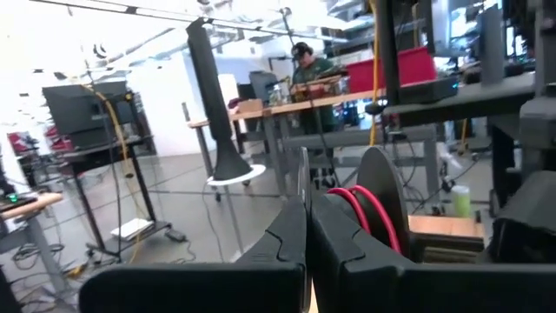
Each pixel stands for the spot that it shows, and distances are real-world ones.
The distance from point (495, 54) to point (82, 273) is 293 cm.
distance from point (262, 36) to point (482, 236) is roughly 530 cm
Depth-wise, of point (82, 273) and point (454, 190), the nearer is point (454, 190).
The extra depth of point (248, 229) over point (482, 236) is 200 cm.
